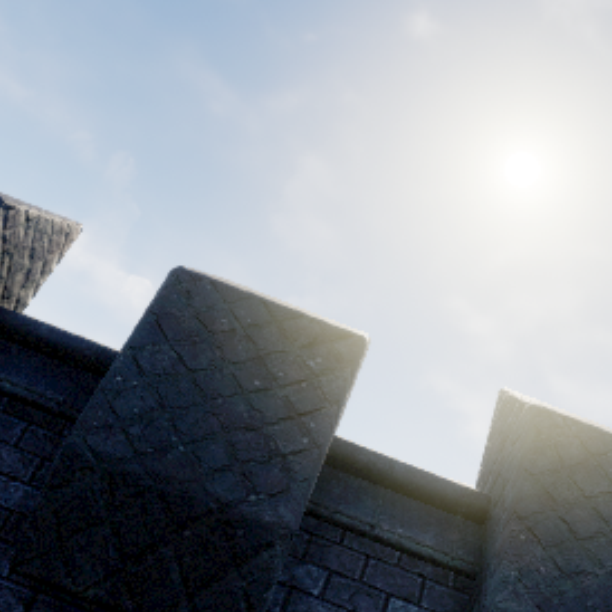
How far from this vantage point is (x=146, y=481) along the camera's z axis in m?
4.44

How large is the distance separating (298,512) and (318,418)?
51 cm

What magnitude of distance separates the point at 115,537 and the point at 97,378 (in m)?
1.16

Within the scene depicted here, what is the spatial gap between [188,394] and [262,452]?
0.56m

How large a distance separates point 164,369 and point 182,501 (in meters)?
0.74

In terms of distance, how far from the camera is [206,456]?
4469mm

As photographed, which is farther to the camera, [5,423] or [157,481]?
[5,423]

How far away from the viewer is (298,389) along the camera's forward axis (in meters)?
4.63

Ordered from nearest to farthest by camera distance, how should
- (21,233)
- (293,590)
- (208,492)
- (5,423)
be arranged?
(208,492) < (293,590) < (5,423) < (21,233)

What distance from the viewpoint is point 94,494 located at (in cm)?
446

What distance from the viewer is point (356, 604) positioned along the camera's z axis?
15.4 feet

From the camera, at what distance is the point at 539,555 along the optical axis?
4322 mm

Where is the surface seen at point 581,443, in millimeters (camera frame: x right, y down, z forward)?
(1771, 851, 4569)

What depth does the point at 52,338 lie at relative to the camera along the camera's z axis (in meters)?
5.28

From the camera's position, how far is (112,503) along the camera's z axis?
4449 mm

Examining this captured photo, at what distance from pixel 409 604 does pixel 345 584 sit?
1.33 feet

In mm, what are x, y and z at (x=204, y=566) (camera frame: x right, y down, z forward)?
(-479, 1329, 4380)

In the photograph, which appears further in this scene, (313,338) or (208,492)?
(313,338)

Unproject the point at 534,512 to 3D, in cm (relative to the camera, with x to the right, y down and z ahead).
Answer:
(139, 119, 441)

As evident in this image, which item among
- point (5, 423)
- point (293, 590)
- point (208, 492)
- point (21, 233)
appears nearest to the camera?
point (208, 492)

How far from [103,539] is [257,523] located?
814 mm

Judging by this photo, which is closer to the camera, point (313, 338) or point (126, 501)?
point (126, 501)

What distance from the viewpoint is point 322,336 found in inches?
188
